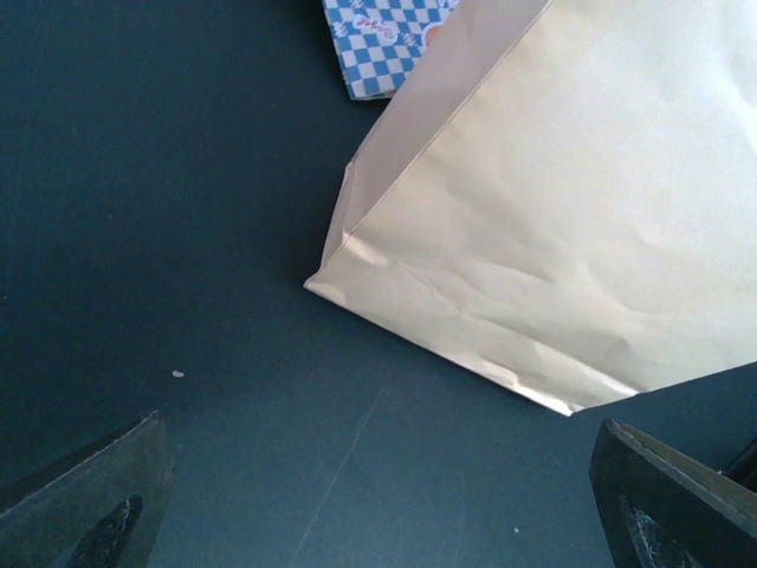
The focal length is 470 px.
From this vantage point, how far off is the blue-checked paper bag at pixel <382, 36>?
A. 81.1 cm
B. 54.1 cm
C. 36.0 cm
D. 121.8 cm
C
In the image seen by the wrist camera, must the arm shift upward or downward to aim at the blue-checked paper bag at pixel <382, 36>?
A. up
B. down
A
